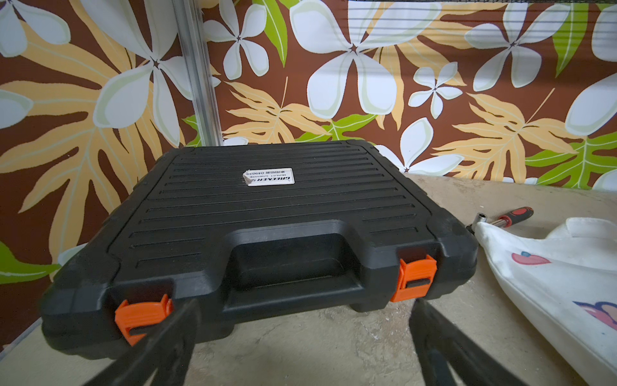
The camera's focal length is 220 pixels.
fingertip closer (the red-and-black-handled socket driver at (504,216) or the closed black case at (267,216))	closed black case
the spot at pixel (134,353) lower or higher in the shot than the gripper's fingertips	lower
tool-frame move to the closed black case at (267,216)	3.9 cm to the left, 3.3 cm down, 11.9 cm forward
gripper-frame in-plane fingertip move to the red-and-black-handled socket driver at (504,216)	30.4 cm to the right, 9.6 cm down
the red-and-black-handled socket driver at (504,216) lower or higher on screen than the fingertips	higher
